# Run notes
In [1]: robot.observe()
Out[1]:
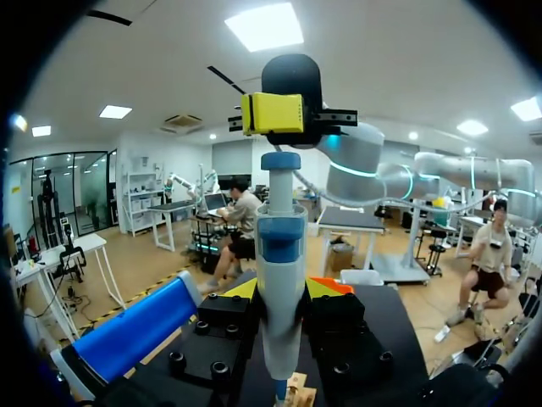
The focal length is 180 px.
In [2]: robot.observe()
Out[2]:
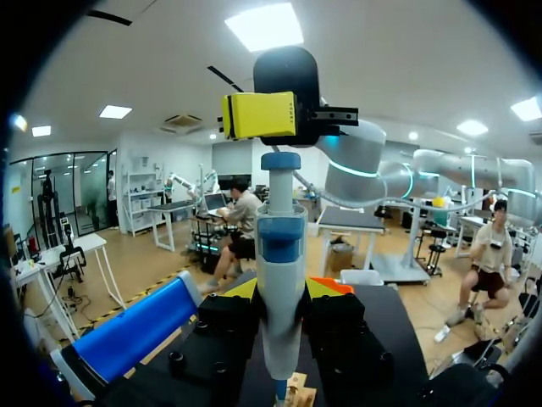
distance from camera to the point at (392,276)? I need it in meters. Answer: It's about 1.79 meters away.
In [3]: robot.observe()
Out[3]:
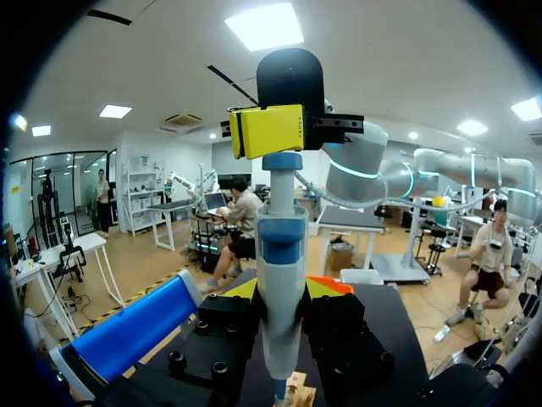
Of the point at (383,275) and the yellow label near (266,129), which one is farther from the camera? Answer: The point at (383,275) is the farther one.
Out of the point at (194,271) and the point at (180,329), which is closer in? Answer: The point at (180,329) is the nearer one.
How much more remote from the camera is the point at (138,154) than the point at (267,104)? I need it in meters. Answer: Estimated 3.25 meters.
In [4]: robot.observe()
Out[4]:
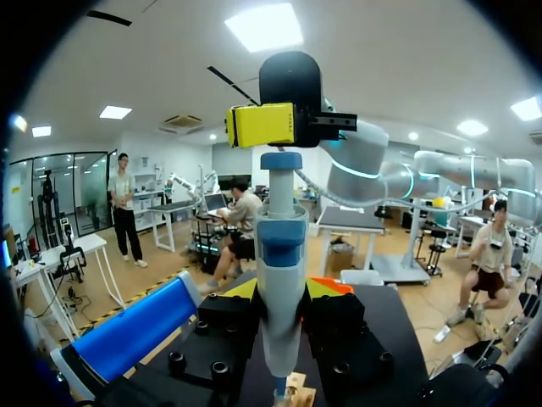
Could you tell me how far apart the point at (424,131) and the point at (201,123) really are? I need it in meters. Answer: Looks like 5.48 meters.
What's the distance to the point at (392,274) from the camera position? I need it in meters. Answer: It's roughly 1.85 meters from the lens.
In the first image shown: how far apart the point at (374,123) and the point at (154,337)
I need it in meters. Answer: Best guess: 4.40 meters.
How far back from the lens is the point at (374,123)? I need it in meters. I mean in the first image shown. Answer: Close to 3.24 meters.
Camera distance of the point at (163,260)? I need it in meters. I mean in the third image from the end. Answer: That's 2.31 meters.
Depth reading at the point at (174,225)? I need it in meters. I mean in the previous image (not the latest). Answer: The camera is 4.19 meters from the point at (174,225).
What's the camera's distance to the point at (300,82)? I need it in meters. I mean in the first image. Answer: It's about 0.16 meters away.
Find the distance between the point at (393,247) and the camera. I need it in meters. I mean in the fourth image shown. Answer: It's about 3.02 meters away.
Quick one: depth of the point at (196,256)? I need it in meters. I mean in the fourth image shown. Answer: Looks like 2.61 meters.
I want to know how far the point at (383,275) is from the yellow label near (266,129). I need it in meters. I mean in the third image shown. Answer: About 2.34 meters apart.
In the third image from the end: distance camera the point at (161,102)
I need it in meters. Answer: The point at (161,102) sits about 2.18 meters away.
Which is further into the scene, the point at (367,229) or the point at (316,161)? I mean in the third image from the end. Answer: It would be the point at (316,161).
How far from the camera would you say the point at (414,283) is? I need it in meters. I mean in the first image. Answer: Roughly 1.70 meters from the viewpoint.
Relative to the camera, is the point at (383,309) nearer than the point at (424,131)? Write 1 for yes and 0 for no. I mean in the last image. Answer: 1
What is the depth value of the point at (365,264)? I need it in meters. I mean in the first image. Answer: That's 1.77 meters.
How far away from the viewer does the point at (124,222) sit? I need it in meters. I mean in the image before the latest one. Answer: I'd say 3.32 meters.
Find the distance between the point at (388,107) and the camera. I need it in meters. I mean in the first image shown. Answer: I'd estimate 2.42 meters.
